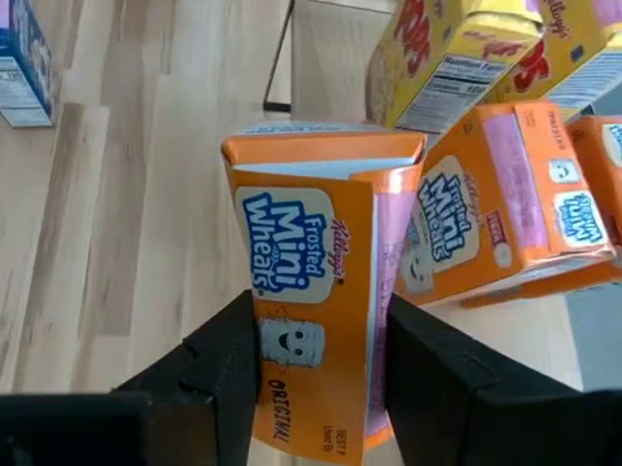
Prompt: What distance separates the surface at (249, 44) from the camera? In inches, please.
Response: 19

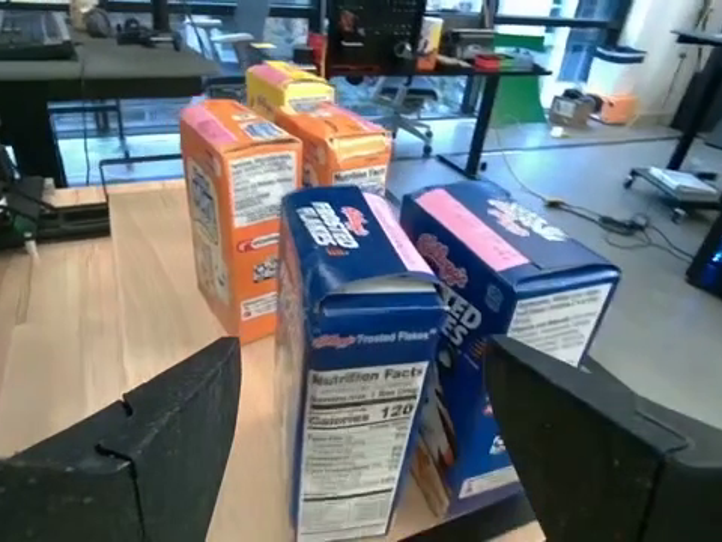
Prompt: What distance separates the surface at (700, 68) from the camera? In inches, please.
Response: 180

